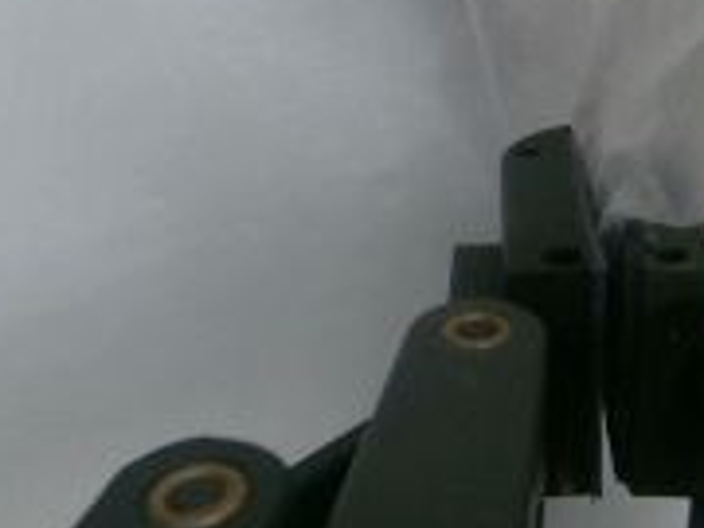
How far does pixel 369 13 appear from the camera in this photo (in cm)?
12.6

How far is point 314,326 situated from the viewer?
11.7 centimetres

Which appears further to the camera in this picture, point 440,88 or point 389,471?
point 440,88

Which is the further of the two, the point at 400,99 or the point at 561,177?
the point at 400,99

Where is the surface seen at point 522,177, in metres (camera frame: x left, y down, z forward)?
(-0.020, -0.010, 0.098)

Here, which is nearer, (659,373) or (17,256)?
(659,373)

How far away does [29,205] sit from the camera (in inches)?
4.62

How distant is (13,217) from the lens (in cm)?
11.7

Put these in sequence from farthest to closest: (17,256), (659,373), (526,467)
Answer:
1. (17,256)
2. (659,373)
3. (526,467)

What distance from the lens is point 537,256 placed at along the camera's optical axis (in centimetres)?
8.4

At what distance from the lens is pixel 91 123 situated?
0.12m

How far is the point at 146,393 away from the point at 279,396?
1.6 centimetres

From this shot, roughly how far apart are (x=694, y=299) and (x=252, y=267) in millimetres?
61

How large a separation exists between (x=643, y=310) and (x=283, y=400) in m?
0.05

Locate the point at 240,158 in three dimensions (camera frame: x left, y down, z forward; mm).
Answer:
(15, -15, 123)

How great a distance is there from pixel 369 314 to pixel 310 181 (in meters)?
0.02

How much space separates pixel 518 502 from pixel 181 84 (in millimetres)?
85

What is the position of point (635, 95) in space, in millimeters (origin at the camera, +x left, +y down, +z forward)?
(-34, -20, 98)

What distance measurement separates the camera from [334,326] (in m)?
0.12

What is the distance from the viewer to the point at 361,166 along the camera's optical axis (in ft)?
0.41

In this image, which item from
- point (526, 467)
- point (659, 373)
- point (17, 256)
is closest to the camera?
point (526, 467)

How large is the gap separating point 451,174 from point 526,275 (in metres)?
0.04

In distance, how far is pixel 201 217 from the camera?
12.0 centimetres
